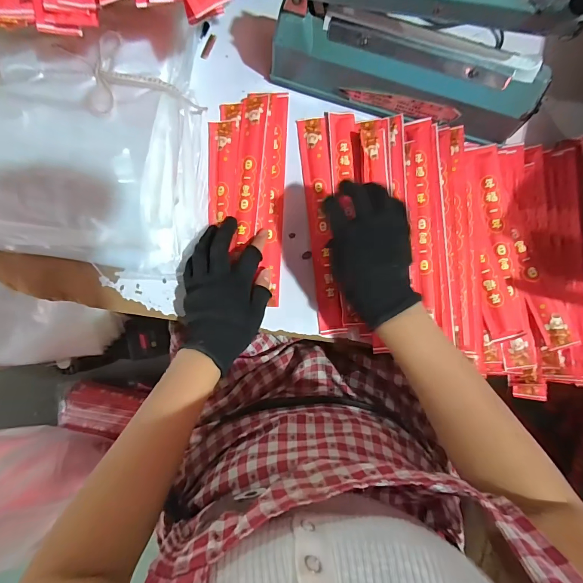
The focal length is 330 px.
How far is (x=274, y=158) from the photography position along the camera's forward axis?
421mm

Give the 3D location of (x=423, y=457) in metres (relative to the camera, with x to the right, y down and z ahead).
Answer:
(0.149, 0.187, 0.373)

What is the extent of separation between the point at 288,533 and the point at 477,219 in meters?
0.382

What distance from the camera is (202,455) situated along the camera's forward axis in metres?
0.366

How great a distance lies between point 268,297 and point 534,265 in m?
0.322

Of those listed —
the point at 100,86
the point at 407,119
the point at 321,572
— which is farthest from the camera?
the point at 407,119

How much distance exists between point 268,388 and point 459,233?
0.988 feet

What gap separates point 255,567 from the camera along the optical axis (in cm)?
18.8

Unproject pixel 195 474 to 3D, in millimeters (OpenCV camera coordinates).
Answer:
(-103, 196, 356)

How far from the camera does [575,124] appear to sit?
53.3cm

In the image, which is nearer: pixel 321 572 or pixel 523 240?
pixel 321 572

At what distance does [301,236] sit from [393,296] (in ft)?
0.496

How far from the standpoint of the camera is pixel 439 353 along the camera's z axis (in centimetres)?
31.5

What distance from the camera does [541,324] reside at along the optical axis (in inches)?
15.36

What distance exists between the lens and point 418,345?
0.319 metres

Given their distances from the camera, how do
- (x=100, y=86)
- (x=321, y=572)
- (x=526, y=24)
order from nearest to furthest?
(x=321, y=572), (x=526, y=24), (x=100, y=86)

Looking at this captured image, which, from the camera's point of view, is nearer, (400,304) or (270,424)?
(400,304)

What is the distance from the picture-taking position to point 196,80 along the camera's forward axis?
0.432 m

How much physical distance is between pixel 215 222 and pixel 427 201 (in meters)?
0.266

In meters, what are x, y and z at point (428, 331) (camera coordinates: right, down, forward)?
(0.134, 0.039, 0.322)

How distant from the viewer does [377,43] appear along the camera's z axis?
35.9 centimetres

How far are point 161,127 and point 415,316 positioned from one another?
0.344 meters

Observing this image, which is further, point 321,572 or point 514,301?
point 514,301
